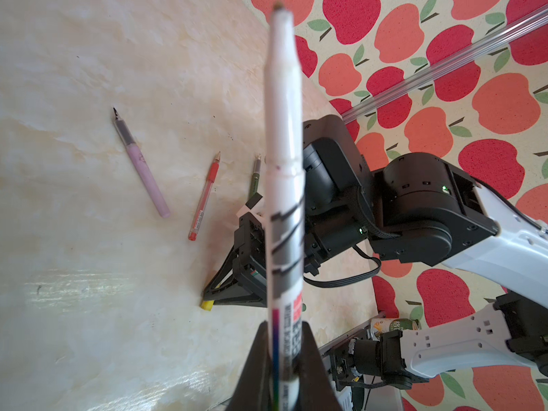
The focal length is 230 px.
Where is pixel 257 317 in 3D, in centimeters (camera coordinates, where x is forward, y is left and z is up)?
(34.7, 2.5, -15.6)

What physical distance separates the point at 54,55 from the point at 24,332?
232 millimetres

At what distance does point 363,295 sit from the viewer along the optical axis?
26.55 inches

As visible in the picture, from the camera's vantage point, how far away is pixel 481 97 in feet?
2.297

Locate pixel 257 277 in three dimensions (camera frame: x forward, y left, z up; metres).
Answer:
(0.225, 0.015, -0.064)

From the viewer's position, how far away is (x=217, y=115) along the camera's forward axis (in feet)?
1.258

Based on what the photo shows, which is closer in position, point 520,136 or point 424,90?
point 520,136

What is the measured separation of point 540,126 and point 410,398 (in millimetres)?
829

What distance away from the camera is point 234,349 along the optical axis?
306 mm

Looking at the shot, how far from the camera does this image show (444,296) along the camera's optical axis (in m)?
0.680

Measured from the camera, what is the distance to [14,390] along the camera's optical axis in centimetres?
16.8

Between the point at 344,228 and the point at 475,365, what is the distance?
1.104 feet

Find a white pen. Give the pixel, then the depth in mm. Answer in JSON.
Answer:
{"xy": [284, 160], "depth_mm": 53}

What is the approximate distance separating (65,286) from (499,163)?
3.167ft

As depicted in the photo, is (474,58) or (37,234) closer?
(37,234)

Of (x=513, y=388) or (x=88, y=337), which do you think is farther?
(x=513, y=388)

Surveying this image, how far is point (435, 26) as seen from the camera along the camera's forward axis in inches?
26.24

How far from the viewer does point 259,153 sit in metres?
0.446
